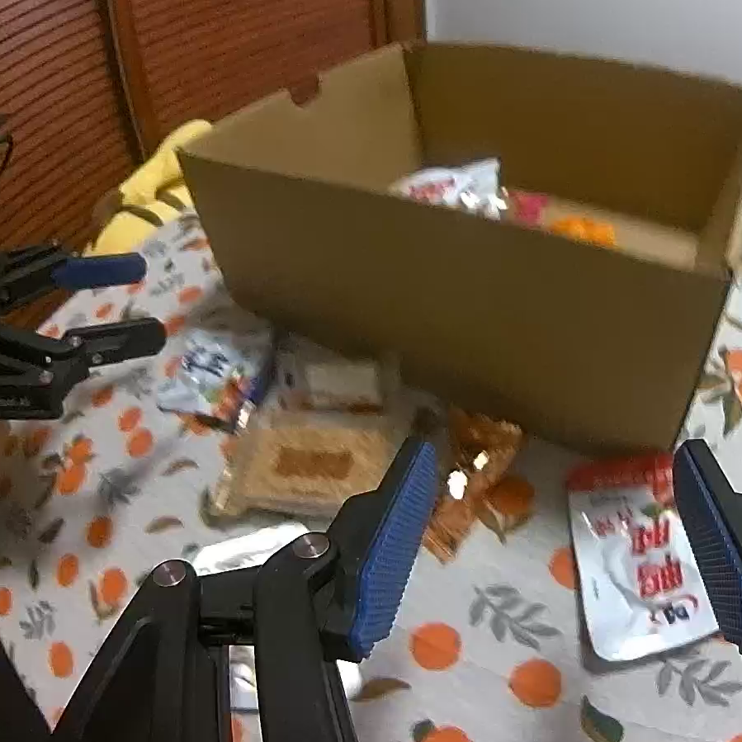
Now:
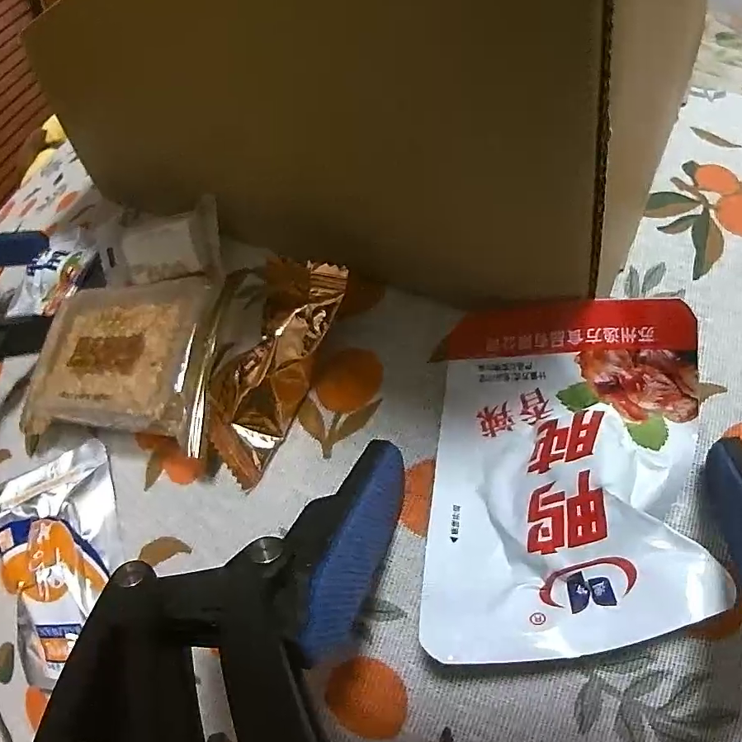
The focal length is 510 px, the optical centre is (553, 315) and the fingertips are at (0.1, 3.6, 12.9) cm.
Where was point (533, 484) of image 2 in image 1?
[636, 561]
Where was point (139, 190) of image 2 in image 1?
[299, 319]
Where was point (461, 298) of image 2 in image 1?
[579, 443]
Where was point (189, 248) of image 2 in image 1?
[371, 387]
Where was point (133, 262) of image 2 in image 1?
[315, 388]
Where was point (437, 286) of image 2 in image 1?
[562, 434]
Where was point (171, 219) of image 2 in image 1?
[354, 362]
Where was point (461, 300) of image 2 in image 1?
[579, 445]
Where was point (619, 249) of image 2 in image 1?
[684, 416]
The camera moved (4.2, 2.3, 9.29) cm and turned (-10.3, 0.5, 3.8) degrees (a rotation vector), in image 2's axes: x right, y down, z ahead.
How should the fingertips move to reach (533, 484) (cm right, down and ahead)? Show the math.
Match in image 1: (636, 561)
Lens distortion: too large to triangulate
Estimated depth: about 10.8 cm
Right of the camera = (x - centre x) * depth / focal length = (533 - 553) * 10.8 / 510 = -0.4 cm
Down from the camera = (y - centre y) * depth / focal length = (484 - 315) * 10.8 / 510 = 3.6 cm
Offset = (right, down, depth) - fingertips = (-0.4, 3.6, 10.8) - (0.1, 3.6, 12.9) = (-0.5, 0.0, -2.1) cm
Between the fingers? yes
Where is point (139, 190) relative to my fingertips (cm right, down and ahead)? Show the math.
Match in image 1: (299, 319)
Lens distortion: too large to triangulate
Estimated depth: about 17.4 cm
Right of the camera: about -19.3 cm
Down from the camera: about -5.9 cm
Offset = (right, down, depth) - fingertips = (-19.3, -5.9, 17.4) - (0.1, 3.6, 12.9) = (-19.4, -9.5, 4.5) cm
Between the fingers? no
